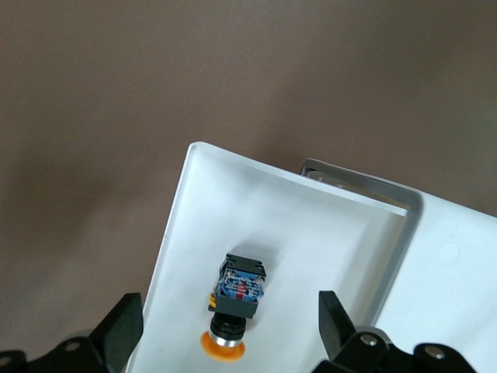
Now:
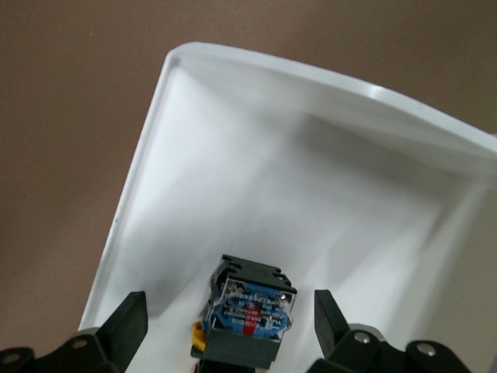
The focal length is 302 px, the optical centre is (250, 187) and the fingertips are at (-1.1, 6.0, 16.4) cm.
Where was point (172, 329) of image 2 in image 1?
[199, 295]
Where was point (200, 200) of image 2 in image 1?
[213, 222]
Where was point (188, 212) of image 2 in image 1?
[206, 229]
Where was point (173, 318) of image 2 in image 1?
[200, 289]
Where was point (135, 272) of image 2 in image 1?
[177, 264]
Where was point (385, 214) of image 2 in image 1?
[329, 227]
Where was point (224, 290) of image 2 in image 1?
[225, 274]
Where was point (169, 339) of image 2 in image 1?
[197, 301]
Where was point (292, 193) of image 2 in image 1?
[268, 217]
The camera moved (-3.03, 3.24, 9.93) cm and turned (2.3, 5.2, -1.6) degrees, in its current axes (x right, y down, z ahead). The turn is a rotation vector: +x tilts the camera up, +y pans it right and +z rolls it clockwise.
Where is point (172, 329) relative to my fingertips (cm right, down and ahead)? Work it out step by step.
In image 1: (199, 295)
Lens distortion: small, but there's too little parallax to triangulate reliably
Depth ≈ 15.6 cm
Right of the camera = (x - centre x) · depth / focal length = (172 - 250) · 15.6 / 302 = -4.0 cm
Down from the camera = (y - centre y) · depth / focal length = (329 - 187) · 15.6 / 302 = 7.3 cm
Offset = (right, down, depth) - fingertips = (-4.0, 7.3, 15.6) - (-1.1, 6.0, 16.4) = (-2.9, 1.3, -0.8) cm
Between the fingers? maybe
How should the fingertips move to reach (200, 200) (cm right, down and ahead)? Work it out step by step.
In image 1: (213, 222)
Lens distortion: small
Without the rotation = (213, 222) rotated by (-2.3, -5.2, 1.6) degrees = (183, 234)
Parallax in y = 234 - 200 = 34 px
Pixels from centre = 234 - 187 = 47 px
Depth = (focal length · move down - pixels from centre · move ahead) / parallax = (302 · 3.24 - 47 · 9.93) / 34 = (978.48 - 466.71) / 34 = 511.77 / 34 = 15.1 cm
Right of the camera = (x - centre x) · depth / focal length = (200 - 250) · 15.1 / 302 = -2.5 cm
Down from the camera = (y - centre y) · depth / focal length = (200 - 187) · 15.1 / 302 = 0.6 cm
Offset = (right, down, depth) - fingertips = (-2.5, 0.6, 15.1) - (-1.1, 6.0, 16.4) = (-1.4, -5.4, -1.3) cm
Between the fingers? no
